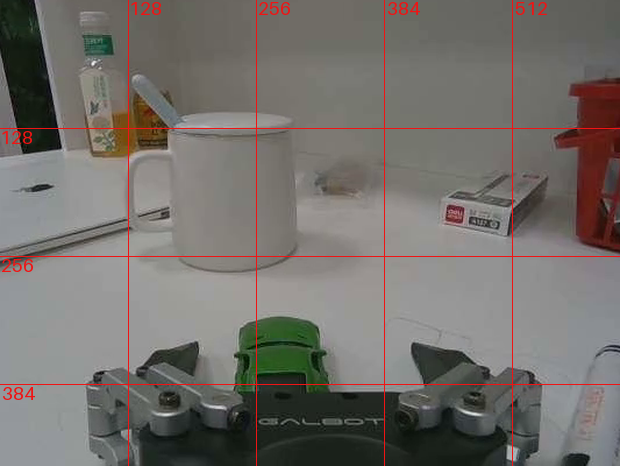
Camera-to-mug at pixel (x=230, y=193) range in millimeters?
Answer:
288
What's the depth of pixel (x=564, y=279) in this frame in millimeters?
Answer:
303
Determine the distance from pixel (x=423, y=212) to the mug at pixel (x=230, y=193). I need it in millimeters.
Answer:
215
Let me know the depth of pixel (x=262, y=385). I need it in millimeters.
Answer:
166
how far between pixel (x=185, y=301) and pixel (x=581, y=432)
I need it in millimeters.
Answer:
201
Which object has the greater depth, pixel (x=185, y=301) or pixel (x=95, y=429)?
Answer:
pixel (x=185, y=301)
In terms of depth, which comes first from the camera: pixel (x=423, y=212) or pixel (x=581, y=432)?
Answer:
pixel (x=581, y=432)
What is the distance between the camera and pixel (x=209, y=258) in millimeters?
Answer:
302
